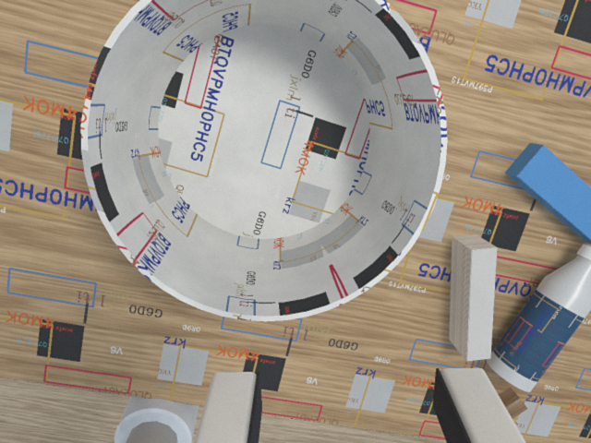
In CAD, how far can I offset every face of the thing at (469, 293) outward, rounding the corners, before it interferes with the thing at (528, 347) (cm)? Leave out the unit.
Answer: 2.3
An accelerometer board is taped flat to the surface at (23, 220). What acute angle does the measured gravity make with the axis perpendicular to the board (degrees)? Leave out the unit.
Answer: 0
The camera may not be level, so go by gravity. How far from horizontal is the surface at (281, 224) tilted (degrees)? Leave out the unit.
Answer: 0
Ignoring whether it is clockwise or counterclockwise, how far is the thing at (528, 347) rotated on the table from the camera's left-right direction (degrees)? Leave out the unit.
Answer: 62
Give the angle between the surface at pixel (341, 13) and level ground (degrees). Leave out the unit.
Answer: 87
